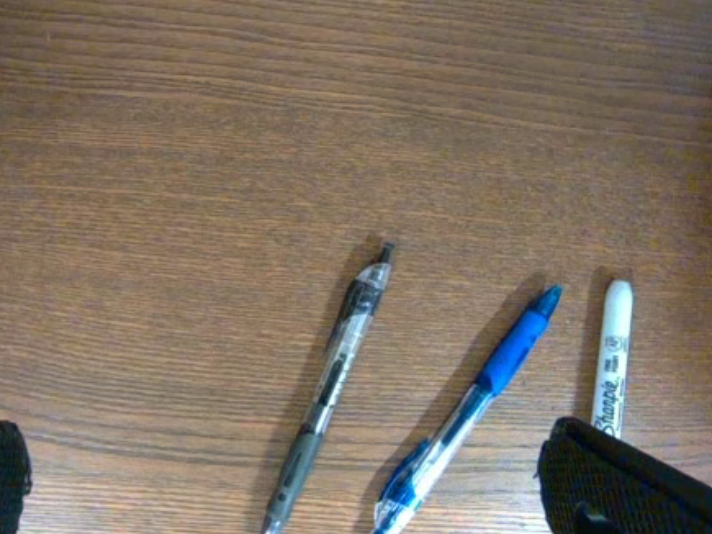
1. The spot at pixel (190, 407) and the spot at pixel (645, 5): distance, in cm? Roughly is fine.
28 cm
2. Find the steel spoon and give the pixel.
The camera can't see the steel spoon from here.
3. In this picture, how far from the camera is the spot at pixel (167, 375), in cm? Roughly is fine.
23 cm
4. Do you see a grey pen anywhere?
Yes
